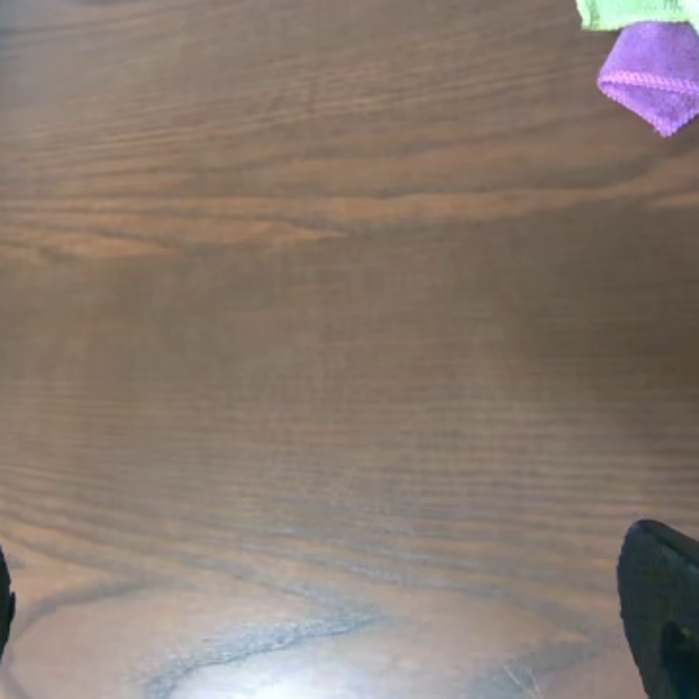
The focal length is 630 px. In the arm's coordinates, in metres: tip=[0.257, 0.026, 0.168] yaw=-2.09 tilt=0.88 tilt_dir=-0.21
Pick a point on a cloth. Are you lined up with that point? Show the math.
Cloth: pixel (665, 78)
Going straight down, the gripper lands at: (459, 599)
Gap right in the picture ≈ 0.112 m
Gap up in the picture ≈ 0.210 m
Picture right, in the arm's axes = (cos(yaw), sin(yaw)) = (cos(-2.09), sin(-2.09)) = (-0.496, -0.868)
Picture up, in the arm's axes = (-sin(yaw), cos(yaw)) = (0.868, -0.496)
Move = gap right × picture right + gap up × picture up = 0.112 × (-0.496, -0.868) + 0.210 × (0.868, -0.496) = (0.127, -0.201) m
Goal = tip + move = (0.257, 0.026) + (0.127, -0.201) = (0.384, -0.175) m
Distance to move = √(0.127² + (-0.201)²) = 0.238 m
Lined up (within 0.02 m)? 0.238 ≥ 0.02, so no
